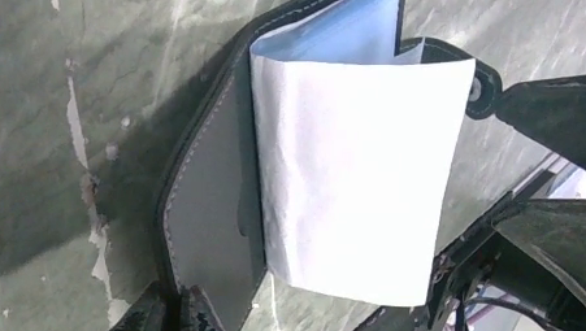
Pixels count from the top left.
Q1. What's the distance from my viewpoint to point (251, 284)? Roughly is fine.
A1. About 22 cm

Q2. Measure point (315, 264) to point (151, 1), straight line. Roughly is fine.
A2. About 11 cm

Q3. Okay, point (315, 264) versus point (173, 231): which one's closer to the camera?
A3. Point (173, 231)

